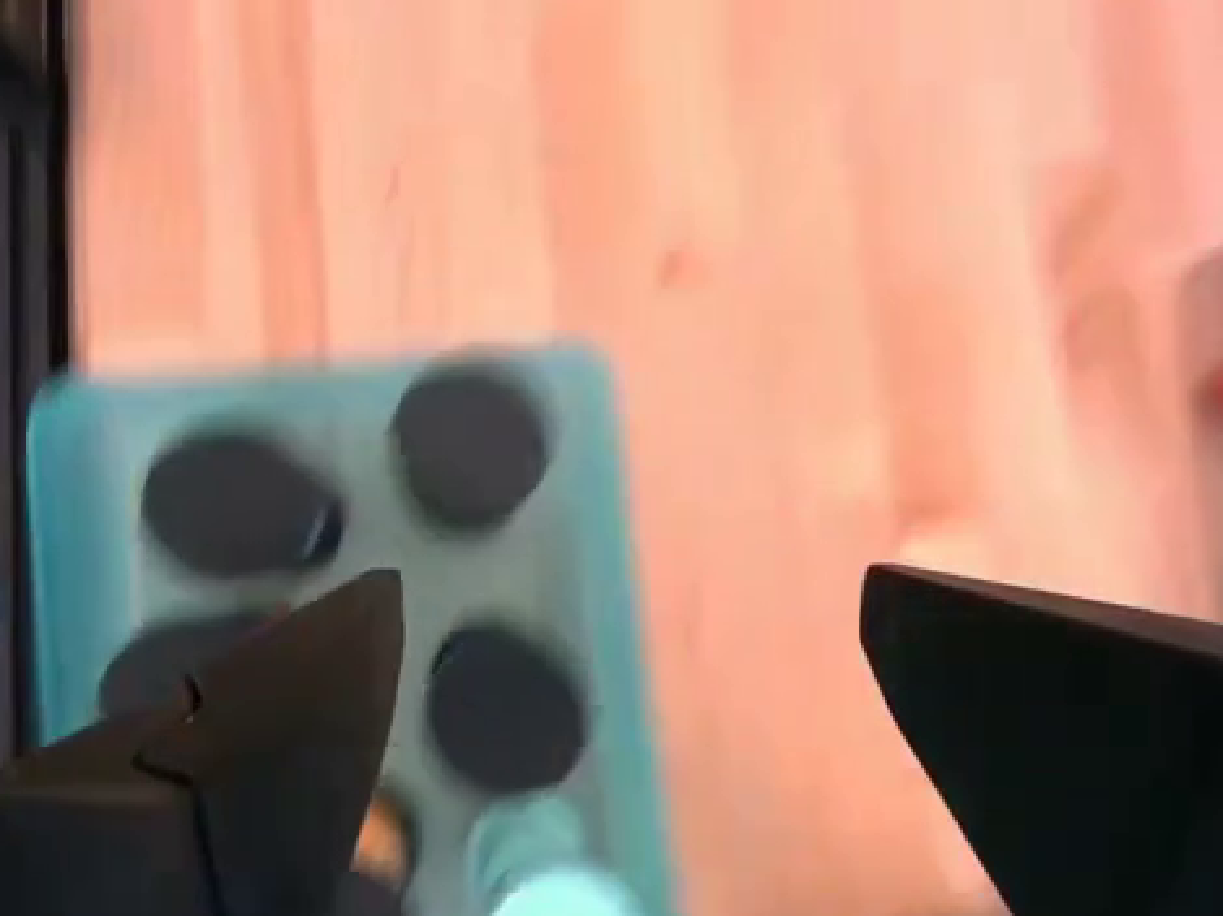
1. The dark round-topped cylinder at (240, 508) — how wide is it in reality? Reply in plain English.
Close to 52 millimetres.
